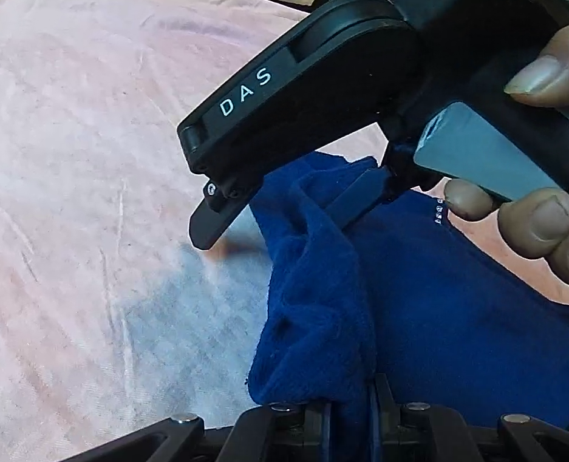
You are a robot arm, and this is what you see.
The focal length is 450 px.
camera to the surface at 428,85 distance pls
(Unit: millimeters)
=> 147 mm
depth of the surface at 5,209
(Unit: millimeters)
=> 181 mm
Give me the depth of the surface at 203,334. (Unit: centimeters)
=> 18.9 cm
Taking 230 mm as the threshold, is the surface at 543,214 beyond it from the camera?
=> Nope
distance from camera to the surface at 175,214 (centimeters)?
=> 23.3 cm
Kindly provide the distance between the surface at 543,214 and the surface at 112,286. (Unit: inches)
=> 6.6 in
